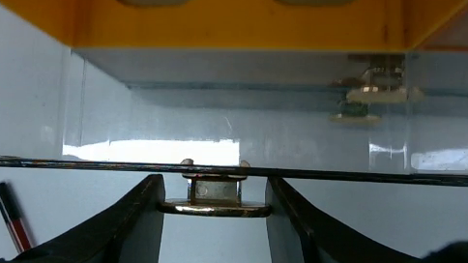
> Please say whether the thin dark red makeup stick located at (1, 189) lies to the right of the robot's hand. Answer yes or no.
No
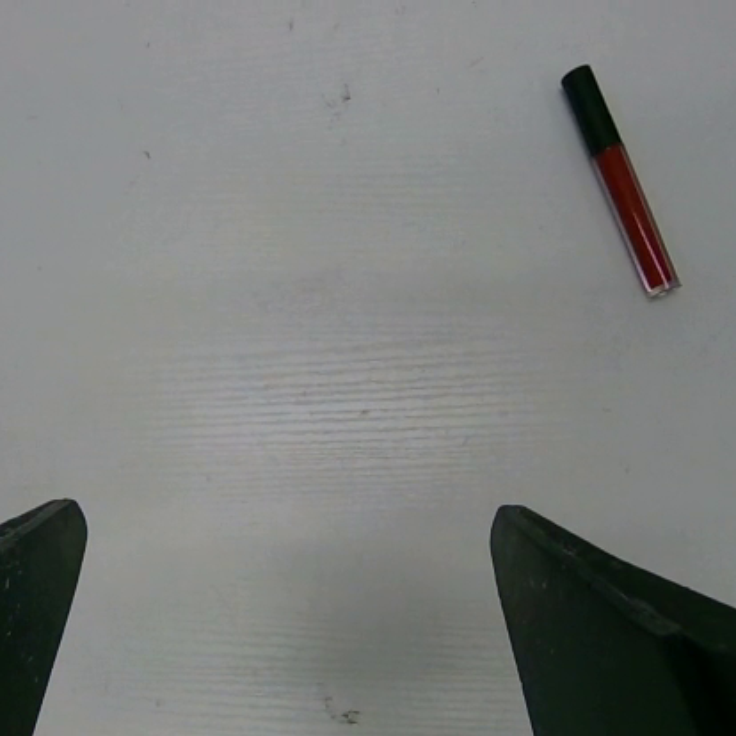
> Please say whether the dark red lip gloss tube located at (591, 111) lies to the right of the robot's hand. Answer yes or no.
Yes
